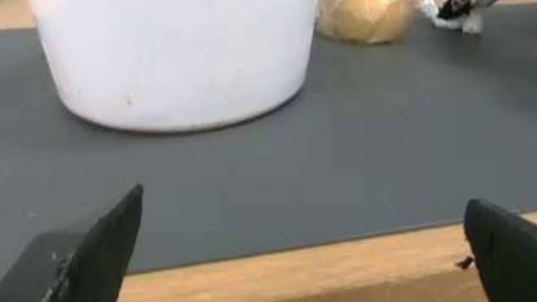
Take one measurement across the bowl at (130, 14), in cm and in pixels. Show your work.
True size ≈ 17.3 cm
Endpoints: (32, 10), (314, 24)
Size in the image = √((314 - 32)² + (24 - 10)²) = 282 px
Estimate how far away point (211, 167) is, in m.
0.229
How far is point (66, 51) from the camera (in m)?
0.242
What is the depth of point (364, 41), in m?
0.410
